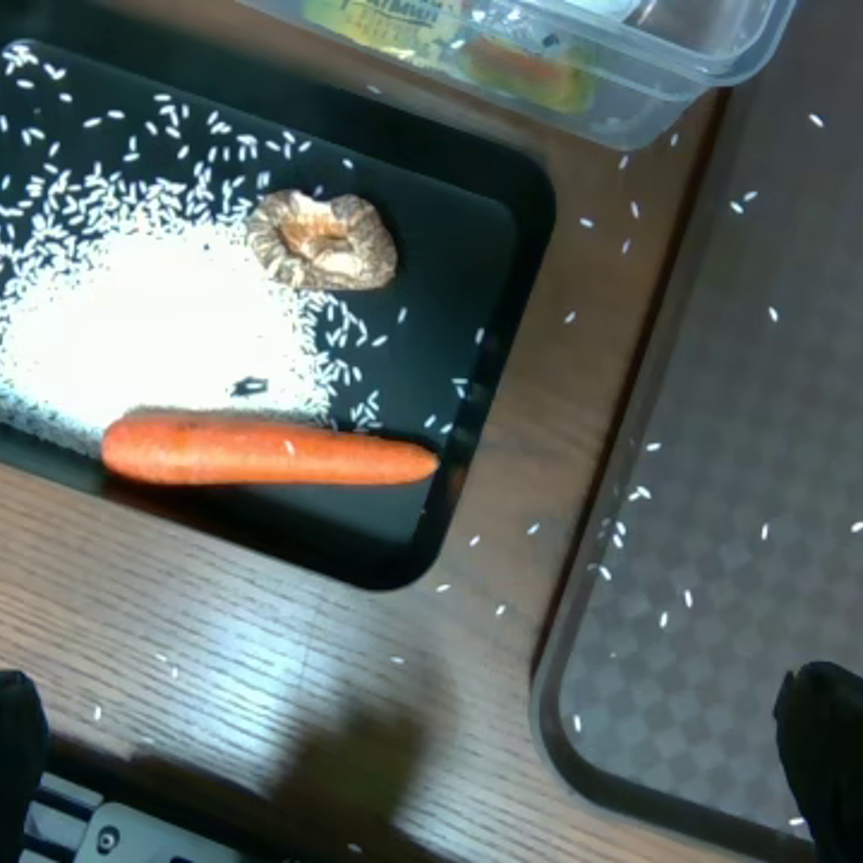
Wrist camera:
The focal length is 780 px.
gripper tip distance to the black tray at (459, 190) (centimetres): 29.2
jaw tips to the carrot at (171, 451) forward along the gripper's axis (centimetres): 21.2
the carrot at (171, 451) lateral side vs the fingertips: left
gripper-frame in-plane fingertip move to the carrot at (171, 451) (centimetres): 9.9 left; 7.5 down
